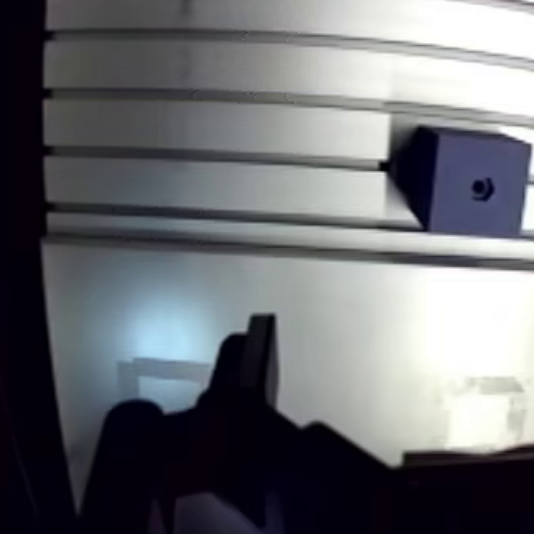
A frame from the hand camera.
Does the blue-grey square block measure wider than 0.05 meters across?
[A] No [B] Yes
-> B
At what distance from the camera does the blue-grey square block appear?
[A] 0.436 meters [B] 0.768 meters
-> A
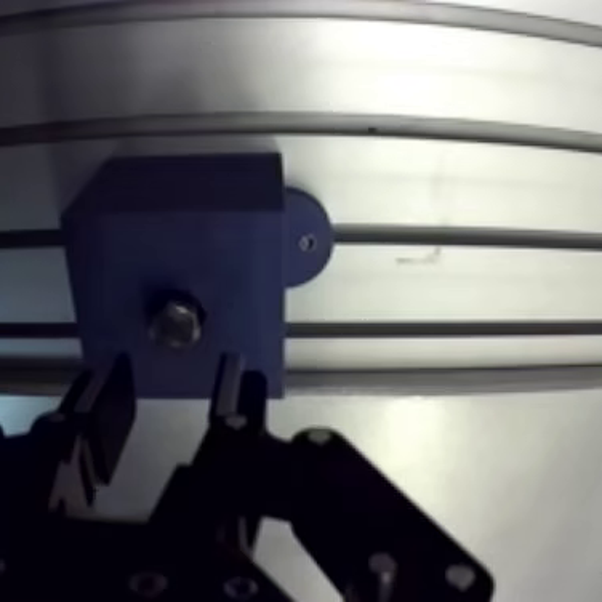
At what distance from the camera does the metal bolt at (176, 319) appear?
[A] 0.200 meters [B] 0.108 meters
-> A
